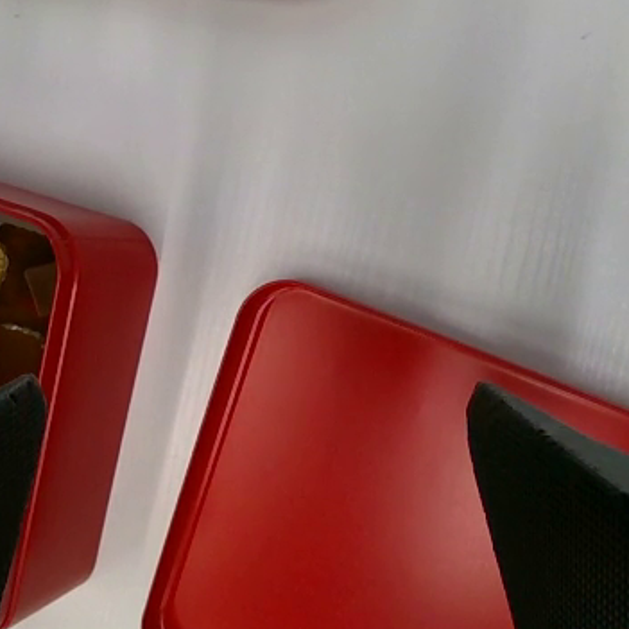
Should the hand be moved left or right to match up with the flat red lid at x=407, y=491? right
Determine the axial distance between the fingertips and the flat red lid at x=407, y=491. 3.5 centimeters
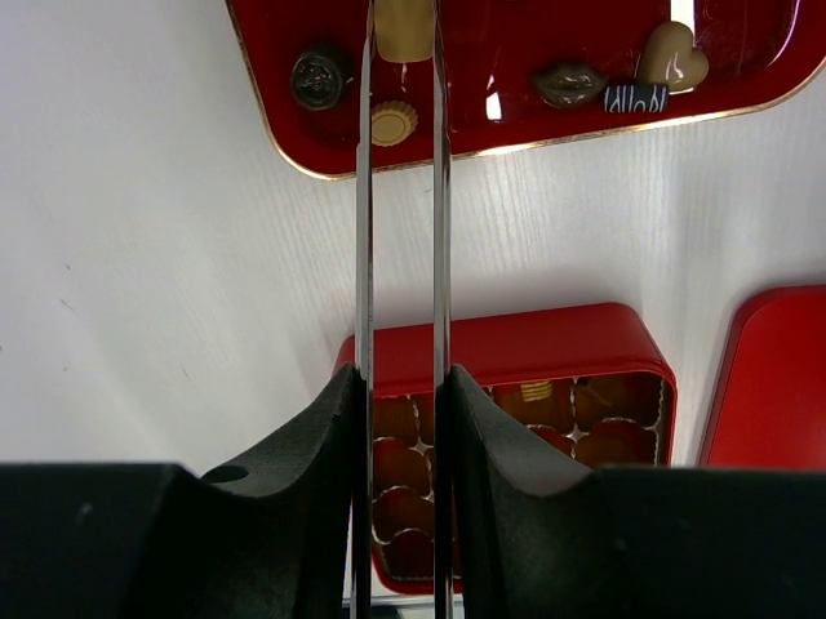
Should the hand be moved left or right to match up with the tan heart? right
Determine the axial distance between the fingertips and the red tray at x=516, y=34. 15.1 centimeters
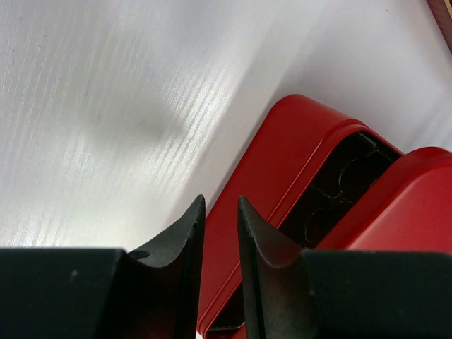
Should the hand be moved left or right to match up with the box at x=275, y=169? right
Determine the axial distance between the fingertips and the box at x=275, y=169. 2.7 centimeters
